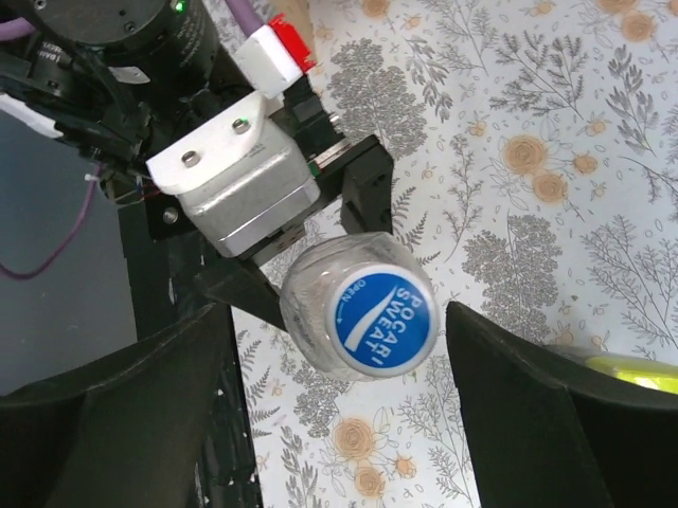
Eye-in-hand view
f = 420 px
Prompt: how far is the bottle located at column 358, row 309 from the camera along each axis (x right, y down, z forward)? give three numbers in m.
Response: (0.005, 0.013, 0.106)

